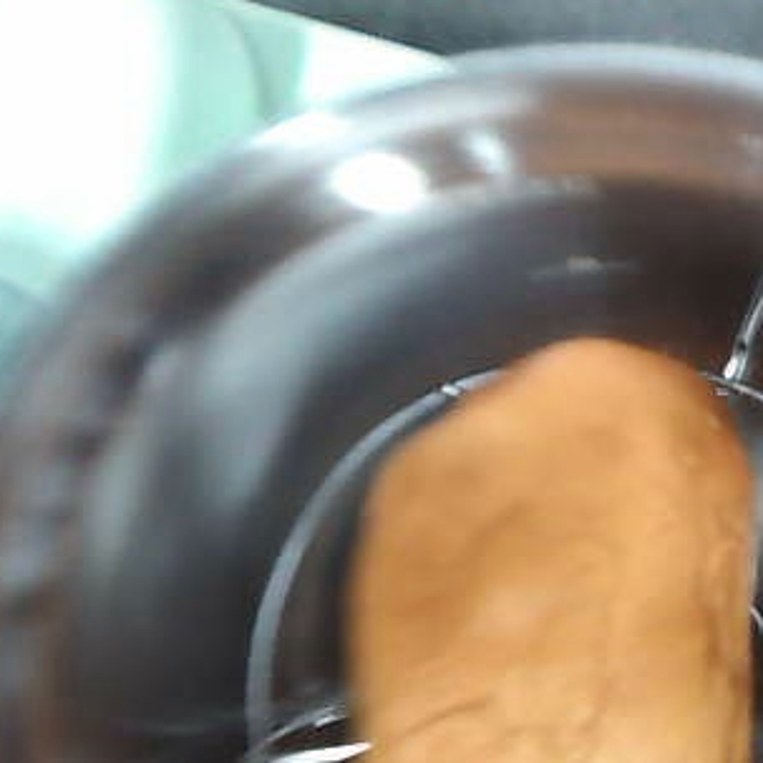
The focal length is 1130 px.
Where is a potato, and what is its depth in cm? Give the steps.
Location: (547, 703)
Opposite edges: (351, 703), (754, 709)
Size in the image = √((754 − 351)² + (709 − 703)²) = 403 px
Actual size ≈ 4.9 cm
Depth = focal length × actual size / size in the image = 1130 × 4.9 / 403 = 13.7 cm
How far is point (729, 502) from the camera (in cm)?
13.9
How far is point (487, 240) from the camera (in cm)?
14.9
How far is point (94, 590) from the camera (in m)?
0.15
